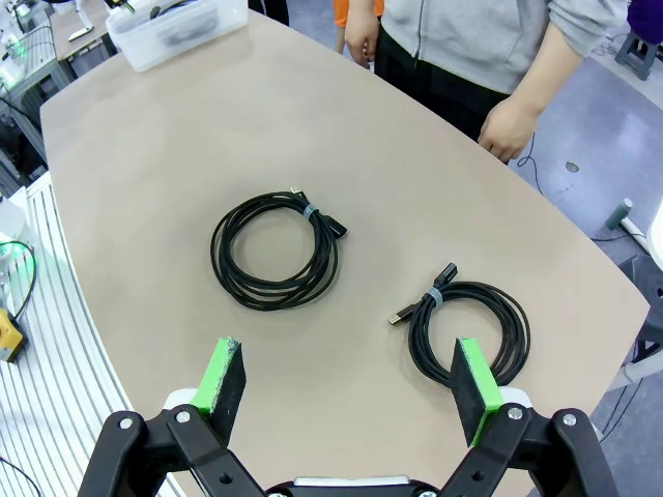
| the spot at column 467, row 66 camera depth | 58 centimetres |
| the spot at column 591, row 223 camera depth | 148 centimetres |
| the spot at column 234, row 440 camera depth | 35 centimetres |
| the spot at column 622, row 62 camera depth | 226 centimetres |
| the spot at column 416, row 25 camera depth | 58 centimetres |
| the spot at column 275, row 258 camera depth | 45 centimetres |
